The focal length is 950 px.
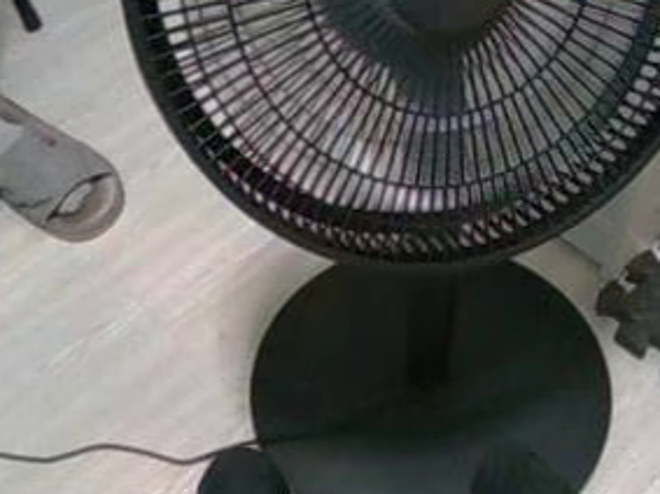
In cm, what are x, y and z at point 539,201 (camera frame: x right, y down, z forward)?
(12.3, -2.5, 56.6)

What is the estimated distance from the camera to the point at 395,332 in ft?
2.90

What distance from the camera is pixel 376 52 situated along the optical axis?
0.53 metres

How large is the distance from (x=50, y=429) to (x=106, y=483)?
82 mm

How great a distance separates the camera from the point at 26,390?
2.958 feet

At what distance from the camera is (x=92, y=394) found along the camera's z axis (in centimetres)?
89.3

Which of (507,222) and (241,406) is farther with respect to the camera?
(241,406)

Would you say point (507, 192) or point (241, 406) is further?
point (241, 406)

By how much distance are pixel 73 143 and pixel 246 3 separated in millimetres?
577

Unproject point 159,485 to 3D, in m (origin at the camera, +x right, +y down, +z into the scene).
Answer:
(-0.152, 0.214, 0.832)

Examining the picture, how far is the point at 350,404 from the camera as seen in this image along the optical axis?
0.85 meters

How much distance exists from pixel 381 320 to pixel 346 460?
0.473 feet

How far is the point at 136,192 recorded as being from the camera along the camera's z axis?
104.1 cm

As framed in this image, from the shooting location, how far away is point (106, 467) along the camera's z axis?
847 millimetres

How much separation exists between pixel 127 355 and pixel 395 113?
0.47 m

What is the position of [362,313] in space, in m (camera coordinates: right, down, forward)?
(0.031, 0.064, 0.900)

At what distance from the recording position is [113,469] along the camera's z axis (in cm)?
84.5

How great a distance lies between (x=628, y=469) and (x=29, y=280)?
24.17 inches

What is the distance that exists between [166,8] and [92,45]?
2.369 ft

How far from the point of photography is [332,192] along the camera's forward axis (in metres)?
0.55
